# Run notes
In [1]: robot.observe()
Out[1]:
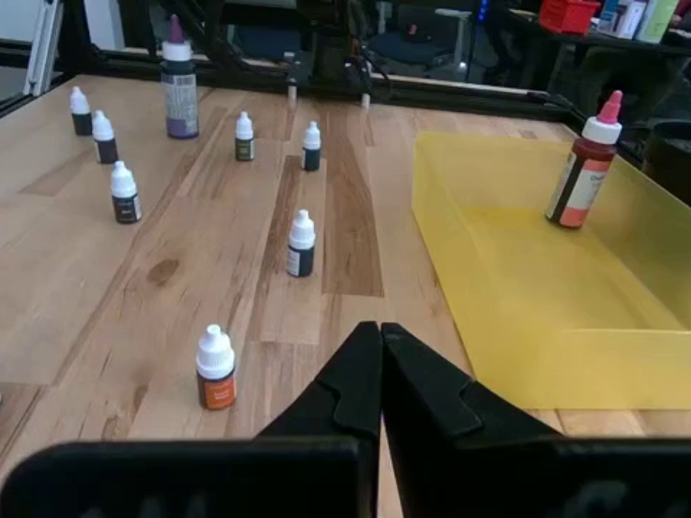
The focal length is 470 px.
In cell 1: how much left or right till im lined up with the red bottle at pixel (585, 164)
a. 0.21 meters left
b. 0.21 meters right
b. 0.21 meters right
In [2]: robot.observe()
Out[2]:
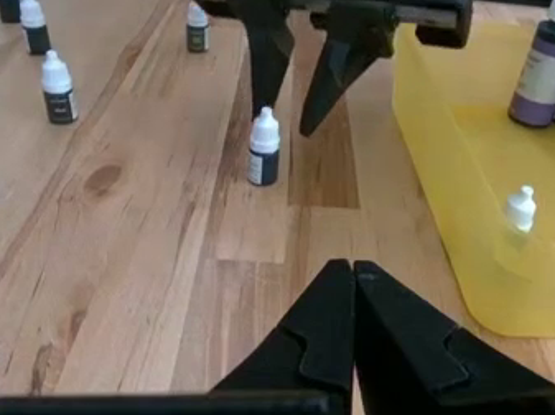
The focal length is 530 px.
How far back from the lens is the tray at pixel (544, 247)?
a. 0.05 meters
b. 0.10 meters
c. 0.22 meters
c. 0.22 meters
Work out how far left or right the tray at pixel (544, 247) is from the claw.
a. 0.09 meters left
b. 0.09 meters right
b. 0.09 meters right
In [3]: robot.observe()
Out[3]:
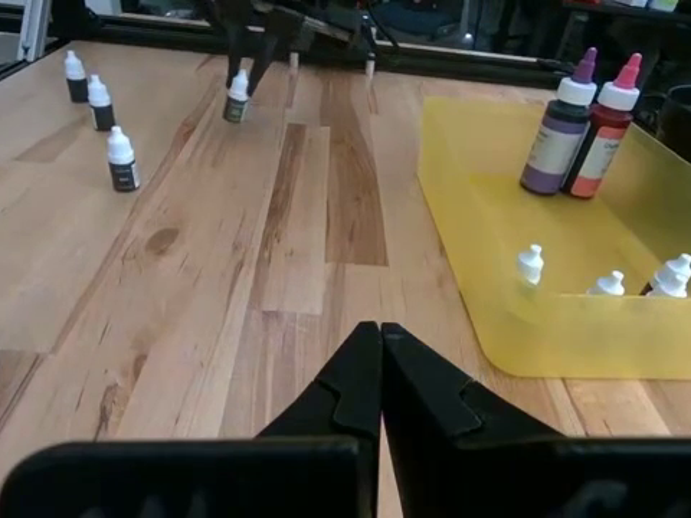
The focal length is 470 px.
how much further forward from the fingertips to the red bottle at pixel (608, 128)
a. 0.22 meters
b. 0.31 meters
b. 0.31 meters
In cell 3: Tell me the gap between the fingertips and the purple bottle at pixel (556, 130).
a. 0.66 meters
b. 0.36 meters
b. 0.36 meters
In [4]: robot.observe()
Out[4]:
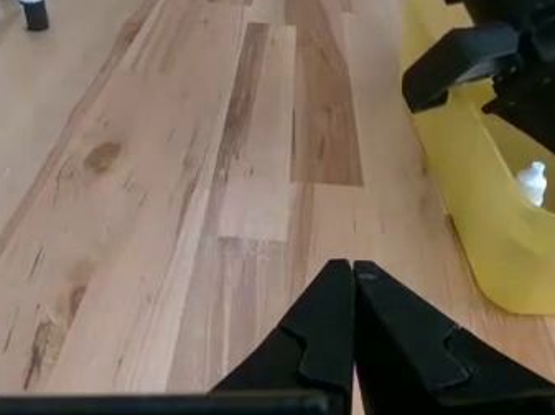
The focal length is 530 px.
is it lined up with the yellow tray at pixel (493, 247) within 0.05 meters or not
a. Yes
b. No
b. No
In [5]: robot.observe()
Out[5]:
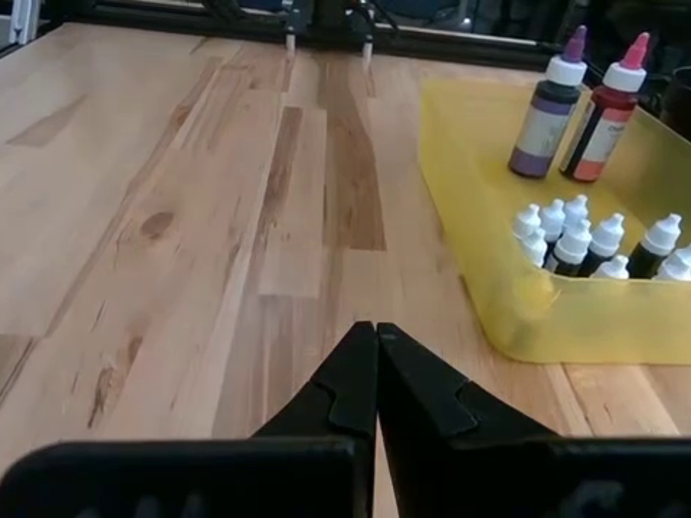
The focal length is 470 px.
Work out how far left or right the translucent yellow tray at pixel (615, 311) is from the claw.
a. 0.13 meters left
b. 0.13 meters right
b. 0.13 meters right
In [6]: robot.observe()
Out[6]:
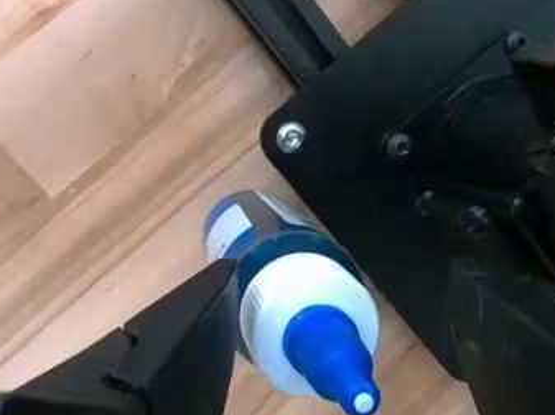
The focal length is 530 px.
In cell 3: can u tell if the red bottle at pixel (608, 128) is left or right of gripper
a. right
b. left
a. right
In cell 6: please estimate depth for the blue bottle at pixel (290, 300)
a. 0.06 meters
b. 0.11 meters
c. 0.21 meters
b. 0.11 meters
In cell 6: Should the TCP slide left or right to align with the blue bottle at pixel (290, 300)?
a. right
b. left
b. left
